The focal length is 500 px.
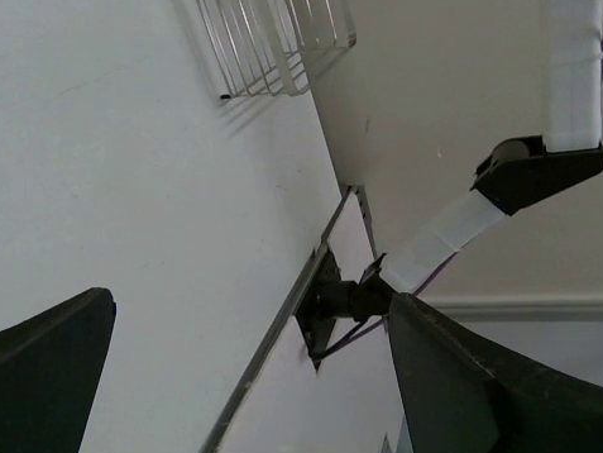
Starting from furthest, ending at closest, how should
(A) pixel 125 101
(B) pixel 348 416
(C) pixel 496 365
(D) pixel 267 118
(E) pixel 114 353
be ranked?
1. (B) pixel 348 416
2. (D) pixel 267 118
3. (A) pixel 125 101
4. (E) pixel 114 353
5. (C) pixel 496 365

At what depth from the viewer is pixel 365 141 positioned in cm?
101.8

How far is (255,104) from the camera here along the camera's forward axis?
71.5 cm

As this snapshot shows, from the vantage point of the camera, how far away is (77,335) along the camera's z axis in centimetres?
12.0

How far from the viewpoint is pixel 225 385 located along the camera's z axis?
57.9 centimetres

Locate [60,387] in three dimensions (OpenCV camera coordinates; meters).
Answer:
(-0.056, 0.037, 0.109)

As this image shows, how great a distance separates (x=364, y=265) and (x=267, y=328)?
17.20 inches

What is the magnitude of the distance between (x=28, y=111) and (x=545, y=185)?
21.17 inches

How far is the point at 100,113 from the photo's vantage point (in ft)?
1.455

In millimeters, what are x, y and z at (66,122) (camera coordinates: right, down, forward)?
(-199, -88, 408)

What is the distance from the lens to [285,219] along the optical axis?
76.3 centimetres

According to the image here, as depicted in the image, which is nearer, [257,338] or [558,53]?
[558,53]

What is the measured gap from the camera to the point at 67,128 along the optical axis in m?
0.408

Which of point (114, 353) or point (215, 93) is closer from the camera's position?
point (114, 353)

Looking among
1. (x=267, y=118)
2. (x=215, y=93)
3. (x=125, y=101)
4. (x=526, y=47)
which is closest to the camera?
(x=125, y=101)

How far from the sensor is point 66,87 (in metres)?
0.412

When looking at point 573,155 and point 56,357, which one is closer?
point 56,357

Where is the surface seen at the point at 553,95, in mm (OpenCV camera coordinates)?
(273, -142, 563)

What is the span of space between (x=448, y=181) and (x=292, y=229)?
1.277 ft

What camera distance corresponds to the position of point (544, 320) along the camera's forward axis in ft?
3.394

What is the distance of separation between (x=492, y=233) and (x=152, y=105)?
744 millimetres

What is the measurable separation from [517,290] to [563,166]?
21.59 inches

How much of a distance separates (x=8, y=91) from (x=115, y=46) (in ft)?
0.451
